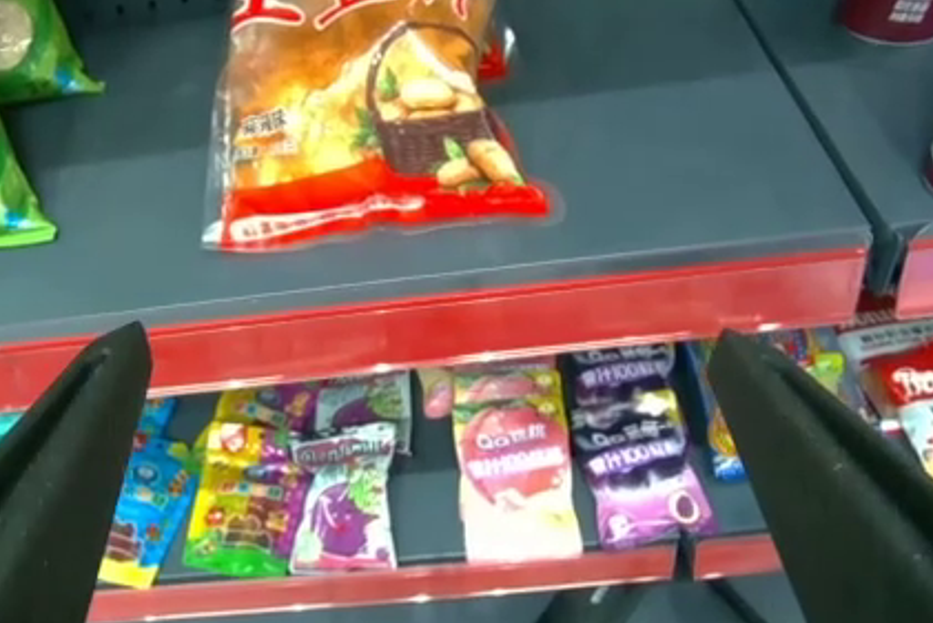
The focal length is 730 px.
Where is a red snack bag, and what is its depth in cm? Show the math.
Location: (360, 136)
Edge pixels: (216, 111), (490, 111)
Span in pixels = 490 − 216 = 274 px
Physical span ≈ 14.8 cm
Depth = focal length × physical span ÷ span in pixels = 730 × 14.8 ÷ 274 = 39.4 cm
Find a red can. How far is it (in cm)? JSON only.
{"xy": [900, 7], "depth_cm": 41.3}
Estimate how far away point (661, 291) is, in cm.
36.3
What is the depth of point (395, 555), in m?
0.707
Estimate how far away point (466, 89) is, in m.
0.358
